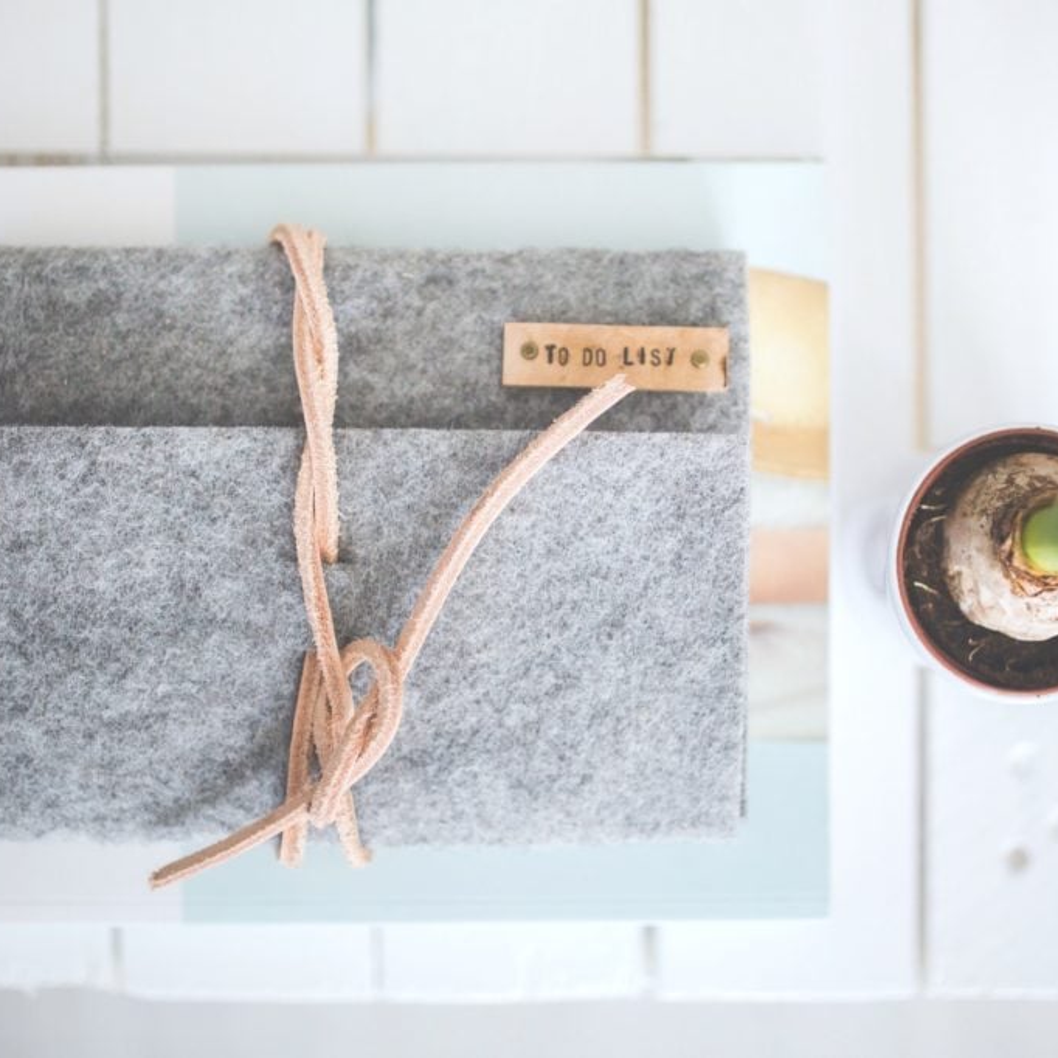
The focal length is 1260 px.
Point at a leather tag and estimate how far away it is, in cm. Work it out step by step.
Pixel: (618, 356)
Edges: (504, 352), (728, 359)
Span in the image = √((728 − 504)² + (359 − 352)²) = 224 px
Physical span ≈ 6.1 cm
Depth = focal length × physical span ÷ span in the image = 1260 × 6.1 ÷ 224 = 34.3 cm
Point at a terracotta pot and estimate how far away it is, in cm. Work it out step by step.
Pixel: (943, 613)
Edges: (930, 461), (1054, 697)
Span in the image = √((1054 − 930)² + (697 − 461)²) = 267 px
Physical span ≈ 6.9 cm
Depth = focal length × physical span ÷ span in the image = 1260 × 6.9 ÷ 267 = 32.6 cm
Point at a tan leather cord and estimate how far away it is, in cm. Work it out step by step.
Pixel: (314, 548)
Edges: (295, 863), (318, 235)
Span in the image = √((318 − 295)² + (863 − 235)²) = 628 px
Physical span ≈ 16.1 cm
Depth = focal length × physical span ÷ span in the image = 1260 × 16.1 ÷ 628 = 32.3 cm
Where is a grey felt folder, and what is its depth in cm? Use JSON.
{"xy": [191, 545], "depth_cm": 32.9}
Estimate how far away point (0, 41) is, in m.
0.382
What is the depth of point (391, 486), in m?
0.330
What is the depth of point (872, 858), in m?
0.384
